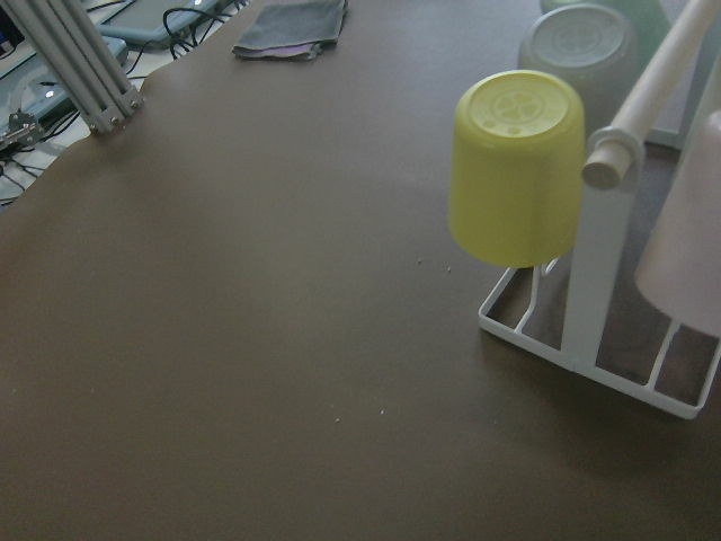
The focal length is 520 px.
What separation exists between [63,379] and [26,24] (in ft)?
1.167

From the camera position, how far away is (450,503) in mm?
288

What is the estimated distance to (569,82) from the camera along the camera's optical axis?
258 millimetres

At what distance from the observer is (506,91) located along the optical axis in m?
0.237

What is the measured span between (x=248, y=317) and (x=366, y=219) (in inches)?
4.95

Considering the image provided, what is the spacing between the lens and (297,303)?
39.6 cm

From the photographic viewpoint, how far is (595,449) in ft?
0.952

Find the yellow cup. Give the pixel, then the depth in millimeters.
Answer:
(516, 167), 220 millimeters

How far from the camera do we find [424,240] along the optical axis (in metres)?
0.409

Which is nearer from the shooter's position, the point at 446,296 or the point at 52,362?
the point at 446,296

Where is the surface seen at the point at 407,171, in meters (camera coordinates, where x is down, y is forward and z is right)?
(-0.090, 0.462, 0.041)

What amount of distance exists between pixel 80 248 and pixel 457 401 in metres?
0.375

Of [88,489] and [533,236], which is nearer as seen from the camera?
[533,236]

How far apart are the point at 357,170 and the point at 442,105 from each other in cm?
11.5

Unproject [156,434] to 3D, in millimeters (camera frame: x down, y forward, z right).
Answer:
(108, 352, -138)

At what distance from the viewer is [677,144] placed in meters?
0.411

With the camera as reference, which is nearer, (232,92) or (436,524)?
(436,524)

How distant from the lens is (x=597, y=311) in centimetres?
25.4
